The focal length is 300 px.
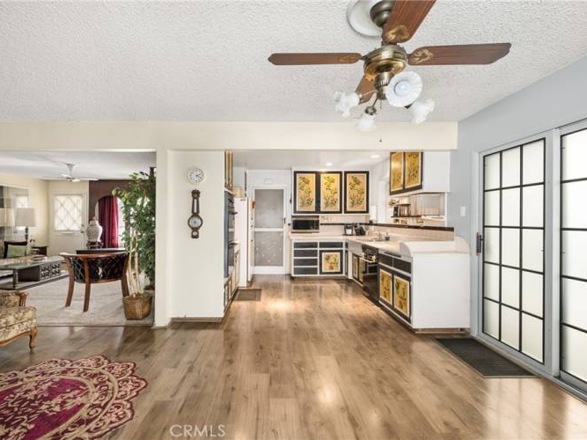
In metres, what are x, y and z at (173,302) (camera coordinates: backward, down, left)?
(-3.76, 1.04, 1.52)

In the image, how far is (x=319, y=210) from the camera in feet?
22.1

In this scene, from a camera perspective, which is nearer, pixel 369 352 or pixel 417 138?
pixel 369 352

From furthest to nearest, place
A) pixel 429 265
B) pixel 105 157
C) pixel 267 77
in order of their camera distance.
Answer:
pixel 105 157
pixel 429 265
pixel 267 77

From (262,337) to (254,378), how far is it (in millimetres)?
857

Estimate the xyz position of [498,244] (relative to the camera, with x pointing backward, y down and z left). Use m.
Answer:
(-3.18, 0.25, -2.11)

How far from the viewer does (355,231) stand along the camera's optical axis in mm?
6672

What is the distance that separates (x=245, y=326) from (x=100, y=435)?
1.92m

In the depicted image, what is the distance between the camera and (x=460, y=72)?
244 centimetres

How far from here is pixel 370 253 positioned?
16.0 feet

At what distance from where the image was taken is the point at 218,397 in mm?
2185

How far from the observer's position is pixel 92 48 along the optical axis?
1999mm

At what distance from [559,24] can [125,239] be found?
4620 mm

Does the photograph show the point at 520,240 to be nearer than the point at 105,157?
Yes

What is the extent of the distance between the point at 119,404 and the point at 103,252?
310cm

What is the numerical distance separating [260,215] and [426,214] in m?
3.65

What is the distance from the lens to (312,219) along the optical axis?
6763mm

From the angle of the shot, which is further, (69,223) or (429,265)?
(69,223)

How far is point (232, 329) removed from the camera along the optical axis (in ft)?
11.6

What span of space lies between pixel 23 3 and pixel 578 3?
9.91 feet

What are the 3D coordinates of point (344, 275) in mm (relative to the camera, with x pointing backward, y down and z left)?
(-6496, 1199, -1087)

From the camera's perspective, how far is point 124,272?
4.41m

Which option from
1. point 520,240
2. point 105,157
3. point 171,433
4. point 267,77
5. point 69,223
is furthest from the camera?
point 69,223
